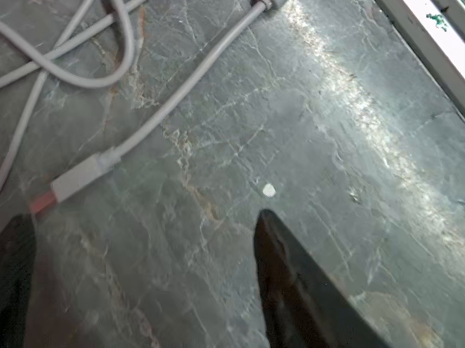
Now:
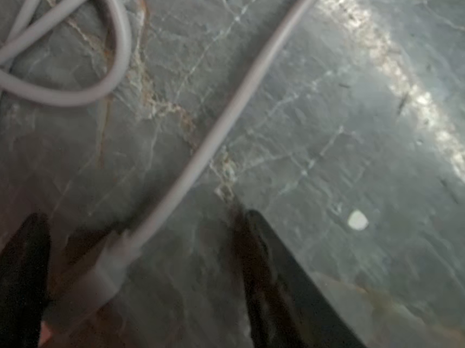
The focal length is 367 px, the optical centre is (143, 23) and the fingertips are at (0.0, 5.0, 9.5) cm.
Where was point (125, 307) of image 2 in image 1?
[108, 237]
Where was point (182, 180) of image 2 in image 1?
[145, 125]
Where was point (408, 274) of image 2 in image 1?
[300, 230]
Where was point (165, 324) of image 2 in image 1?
[135, 253]
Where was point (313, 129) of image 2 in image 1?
[244, 126]
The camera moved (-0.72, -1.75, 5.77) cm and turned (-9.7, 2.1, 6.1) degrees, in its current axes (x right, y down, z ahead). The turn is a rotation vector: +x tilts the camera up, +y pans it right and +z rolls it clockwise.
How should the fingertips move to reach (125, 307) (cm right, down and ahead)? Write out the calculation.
In image 1: (108, 237)
Lens distortion: small
With the camera's turn undone = (108, 237) rotated by (9.7, -2.1, -6.1) degrees = (116, 164)
Shift in y = 164 - 307 = -143 px
Pixels from centre = 164 - 23 = 141 px
Depth = (focal length × move down - pixels from centre × move ahead) / shift = (367 × (-1.75) - 141 × 5.77) / (-143) = (-642.25 - 813.57) / (-143) = -1455.82 / (-143) = 10.2 cm
Right of the camera ≈ -0.5 cm
Down from the camera ≈ 7.4 cm
Offset = (right, down, depth) - fingertips = (-0.5, 7.4, 10.2) - (0.0, 5.0, 9.5) = (-0.5, 2.4, 0.7) cm
Between the fingers? no
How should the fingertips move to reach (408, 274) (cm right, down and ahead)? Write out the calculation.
In image 1: (300, 230)
Lens distortion: small
With the camera's turn undone = (300, 230) rotated by (9.7, -2.1, -6.1) degrees = (290, 137)
Shift in y = 137 - 274 = -137 px
Pixels from centre = 137 - 23 = 114 px
Depth = (focal length × move down - pixels from centre × move ahead) / shift = (367 × (-1.75) - 114 × 5.77) / (-137) = (-642.25 - 657.78) / (-137) = -1300.03 / (-137) = 9.5 cm
Right of the camera ≈ 6.9 cm
Down from the camera ≈ 6.1 cm
Offset = (right, down, depth) - fingertips = (6.9, 6.1, 9.5) - (0.0, 5.0, 9.5) = (6.9, 1.1, 0.0) cm
Between the fingers? no
